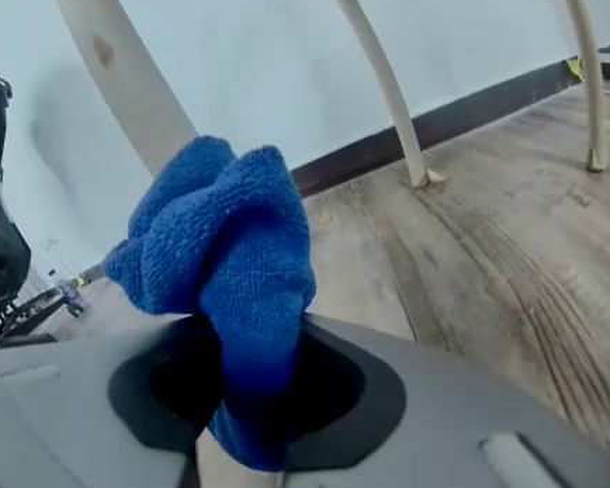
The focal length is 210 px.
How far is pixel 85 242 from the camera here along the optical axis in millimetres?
715

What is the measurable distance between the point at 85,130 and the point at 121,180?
9.48 inches

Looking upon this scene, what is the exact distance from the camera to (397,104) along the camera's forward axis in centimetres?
28.9

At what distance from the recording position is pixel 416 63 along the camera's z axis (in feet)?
1.189

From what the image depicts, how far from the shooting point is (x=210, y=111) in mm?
426

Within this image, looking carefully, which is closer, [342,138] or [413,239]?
[413,239]

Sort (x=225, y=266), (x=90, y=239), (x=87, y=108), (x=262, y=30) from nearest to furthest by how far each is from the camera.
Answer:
(x=225, y=266), (x=262, y=30), (x=87, y=108), (x=90, y=239)

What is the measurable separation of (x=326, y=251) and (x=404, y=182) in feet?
0.713

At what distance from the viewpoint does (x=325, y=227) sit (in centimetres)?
40.6

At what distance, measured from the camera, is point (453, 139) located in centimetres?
44.6

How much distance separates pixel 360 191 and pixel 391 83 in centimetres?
22.5

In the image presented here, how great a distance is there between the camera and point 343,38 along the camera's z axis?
339 millimetres

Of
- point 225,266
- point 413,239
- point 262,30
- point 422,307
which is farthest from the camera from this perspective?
point 262,30

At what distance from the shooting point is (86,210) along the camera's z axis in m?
0.607

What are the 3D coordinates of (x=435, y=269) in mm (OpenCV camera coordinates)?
(147, 31, 233)

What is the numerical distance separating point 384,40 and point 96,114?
2.808 ft

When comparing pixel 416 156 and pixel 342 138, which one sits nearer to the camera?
pixel 416 156

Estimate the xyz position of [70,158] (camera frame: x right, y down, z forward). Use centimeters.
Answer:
(-89.5, -30.3, 47.2)

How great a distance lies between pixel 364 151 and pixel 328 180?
11.5 cm

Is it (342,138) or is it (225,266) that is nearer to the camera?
(225,266)

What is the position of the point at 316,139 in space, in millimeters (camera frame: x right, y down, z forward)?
(35, -246, 473)

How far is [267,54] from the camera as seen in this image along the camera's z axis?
0.356 m

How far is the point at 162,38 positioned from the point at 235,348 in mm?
670
